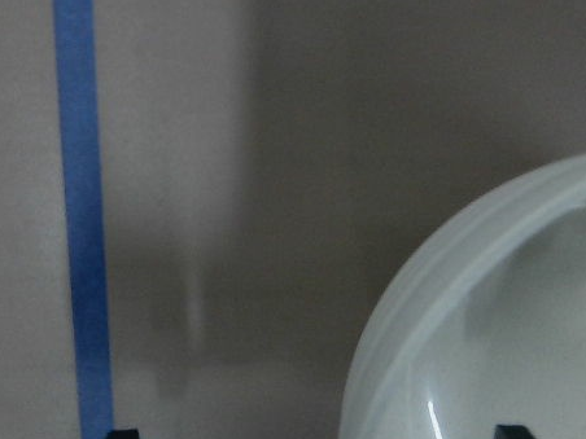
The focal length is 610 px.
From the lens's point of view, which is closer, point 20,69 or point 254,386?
point 20,69

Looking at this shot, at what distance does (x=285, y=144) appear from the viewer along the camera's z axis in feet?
0.583

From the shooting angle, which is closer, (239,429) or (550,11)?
(550,11)

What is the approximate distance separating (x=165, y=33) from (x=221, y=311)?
0.084m

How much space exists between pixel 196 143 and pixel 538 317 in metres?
0.120

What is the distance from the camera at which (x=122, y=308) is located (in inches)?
7.23

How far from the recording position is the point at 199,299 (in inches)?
7.32

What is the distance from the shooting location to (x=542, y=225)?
7.06 inches

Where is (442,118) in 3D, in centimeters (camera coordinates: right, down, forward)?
(4.4, -3.0, 18.2)

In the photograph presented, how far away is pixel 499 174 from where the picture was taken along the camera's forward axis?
0.624 feet

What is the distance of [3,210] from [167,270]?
50 mm

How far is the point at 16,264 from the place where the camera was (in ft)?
0.581

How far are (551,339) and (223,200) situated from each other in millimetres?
113

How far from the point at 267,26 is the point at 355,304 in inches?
3.52

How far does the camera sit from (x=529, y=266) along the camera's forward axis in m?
0.188

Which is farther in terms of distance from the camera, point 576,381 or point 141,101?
point 576,381

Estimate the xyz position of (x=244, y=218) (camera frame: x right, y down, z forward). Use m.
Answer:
(-0.015, 0.000, 0.182)

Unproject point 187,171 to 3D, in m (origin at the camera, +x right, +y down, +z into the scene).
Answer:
(-0.031, -0.014, 0.176)

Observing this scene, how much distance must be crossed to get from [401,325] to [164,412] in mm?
81

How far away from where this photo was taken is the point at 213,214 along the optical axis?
0.180 m

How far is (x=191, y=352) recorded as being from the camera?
19.0 centimetres
